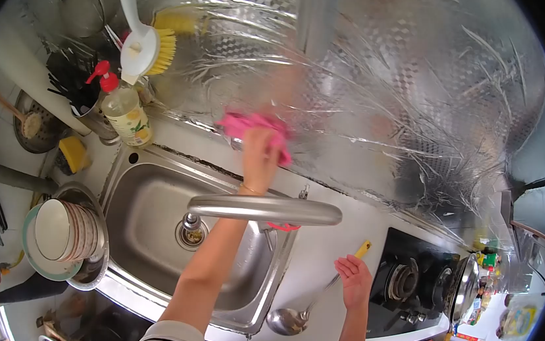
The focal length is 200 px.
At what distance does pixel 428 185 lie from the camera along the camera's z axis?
1.133 feet

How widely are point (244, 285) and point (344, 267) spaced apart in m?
0.290

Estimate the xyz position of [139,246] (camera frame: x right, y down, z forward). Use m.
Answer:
(-0.417, 0.236, 0.506)

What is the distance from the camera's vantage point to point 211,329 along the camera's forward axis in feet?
1.252

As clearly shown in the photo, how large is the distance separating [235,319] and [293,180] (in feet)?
1.351

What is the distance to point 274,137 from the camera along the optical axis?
0.370m

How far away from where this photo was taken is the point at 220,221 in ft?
1.203

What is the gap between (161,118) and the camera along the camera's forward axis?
47.4cm

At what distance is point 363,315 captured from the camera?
0.346 meters

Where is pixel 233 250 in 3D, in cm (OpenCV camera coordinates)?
(-7.3, 15.2, 36.0)

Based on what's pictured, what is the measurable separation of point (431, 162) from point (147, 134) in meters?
0.604

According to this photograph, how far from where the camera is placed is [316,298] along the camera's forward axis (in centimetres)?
47.6

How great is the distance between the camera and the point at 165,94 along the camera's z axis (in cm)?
40.6

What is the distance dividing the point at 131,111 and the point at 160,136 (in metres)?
0.159

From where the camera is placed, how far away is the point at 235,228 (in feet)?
1.205

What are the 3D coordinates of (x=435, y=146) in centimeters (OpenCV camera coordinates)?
(25.4, -4.1, 23.8)
